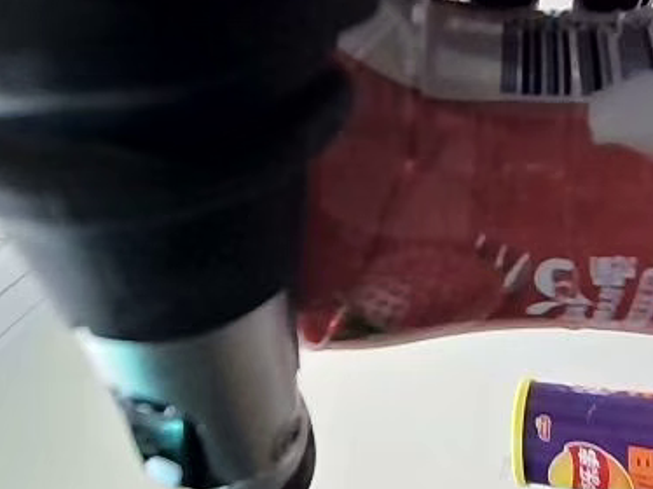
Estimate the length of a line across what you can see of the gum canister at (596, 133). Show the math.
True span ≈ 5.5 cm
Endpoints: (593, 325), (599, 15)
Span in pixels = √((599 - 593)² + (325 - 15)²) = 310 px
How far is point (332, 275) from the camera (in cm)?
8.8
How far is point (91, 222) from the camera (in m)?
0.057
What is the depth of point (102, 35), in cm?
4.7
